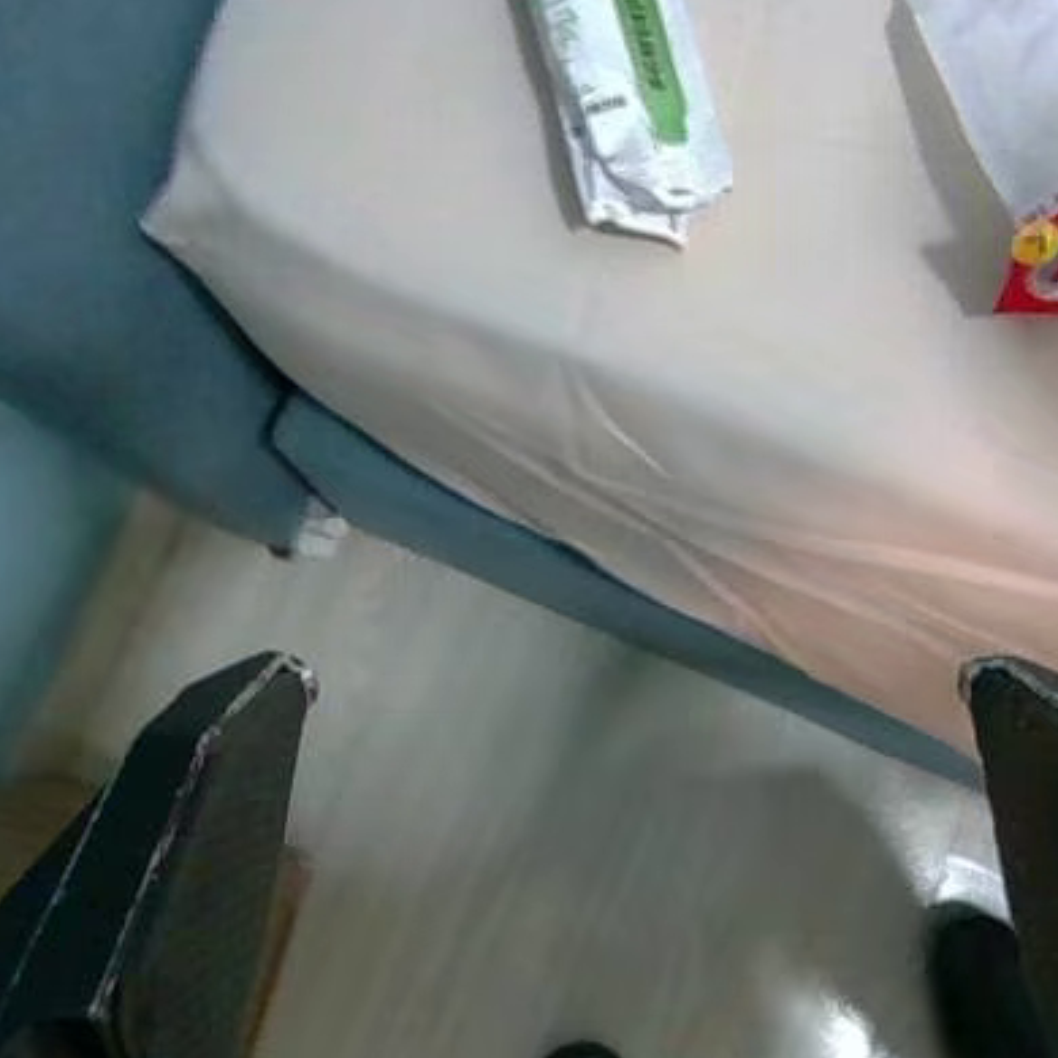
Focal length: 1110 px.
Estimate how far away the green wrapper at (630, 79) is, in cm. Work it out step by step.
True size ≈ 5.3 cm
Endpoints: (546, 104), (700, 59)
Apparent size = √((700 - 546)² + (104 - 59)²) = 160 px
Distance from the camera = focal length · true size / apparent size = 1110 · 5.3 / 160 = 36.8 cm
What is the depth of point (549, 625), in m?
0.743
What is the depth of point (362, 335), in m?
0.403
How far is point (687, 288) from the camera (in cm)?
35.6
